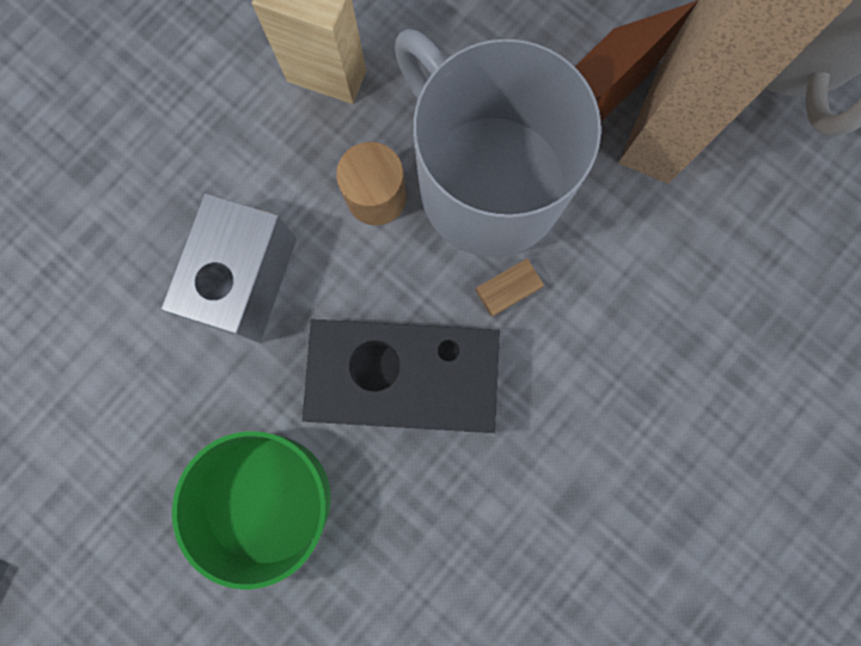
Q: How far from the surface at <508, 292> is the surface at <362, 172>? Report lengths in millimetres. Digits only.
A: 98
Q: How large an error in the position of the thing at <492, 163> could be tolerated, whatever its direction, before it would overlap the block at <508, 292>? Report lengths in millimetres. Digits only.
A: 6
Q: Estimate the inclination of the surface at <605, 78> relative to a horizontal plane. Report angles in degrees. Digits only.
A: 61
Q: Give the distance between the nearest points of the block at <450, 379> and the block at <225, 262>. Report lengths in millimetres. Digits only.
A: 28
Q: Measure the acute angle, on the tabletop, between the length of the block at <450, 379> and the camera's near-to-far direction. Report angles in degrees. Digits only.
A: 82
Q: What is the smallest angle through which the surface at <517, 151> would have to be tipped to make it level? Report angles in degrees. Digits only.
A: 0
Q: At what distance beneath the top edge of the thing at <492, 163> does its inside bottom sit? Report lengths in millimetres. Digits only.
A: 75
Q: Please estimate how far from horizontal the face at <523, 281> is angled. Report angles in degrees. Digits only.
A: 0
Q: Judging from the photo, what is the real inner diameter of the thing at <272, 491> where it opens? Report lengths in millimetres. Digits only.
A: 68
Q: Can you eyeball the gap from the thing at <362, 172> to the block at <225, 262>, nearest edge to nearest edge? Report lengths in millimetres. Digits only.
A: 33
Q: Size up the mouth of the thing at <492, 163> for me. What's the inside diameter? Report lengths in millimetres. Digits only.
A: 80
